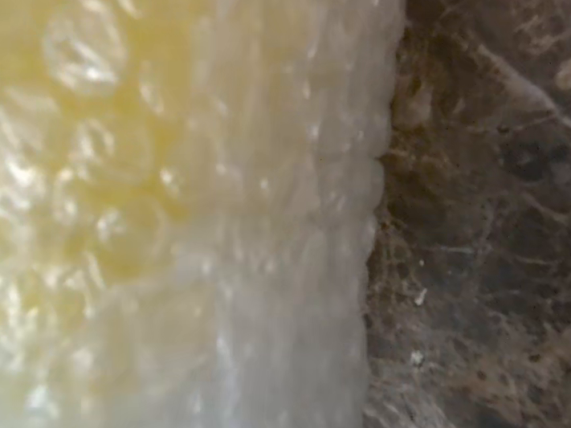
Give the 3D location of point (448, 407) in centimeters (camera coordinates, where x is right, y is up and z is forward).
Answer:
(3.8, -4.1, 11.9)

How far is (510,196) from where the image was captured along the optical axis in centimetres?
11.0

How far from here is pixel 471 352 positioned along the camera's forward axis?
115 millimetres

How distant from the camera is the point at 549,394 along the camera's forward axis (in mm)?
105

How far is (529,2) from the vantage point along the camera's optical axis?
107 millimetres

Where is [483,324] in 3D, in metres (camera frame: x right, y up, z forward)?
(0.044, -0.023, 0.114)

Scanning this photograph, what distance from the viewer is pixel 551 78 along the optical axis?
0.104m

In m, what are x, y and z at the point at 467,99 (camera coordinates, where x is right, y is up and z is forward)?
(0.041, 0.024, 0.115)

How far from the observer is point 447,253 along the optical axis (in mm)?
118

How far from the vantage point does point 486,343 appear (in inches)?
4.45

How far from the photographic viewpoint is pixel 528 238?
107 mm

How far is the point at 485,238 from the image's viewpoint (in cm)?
11.3
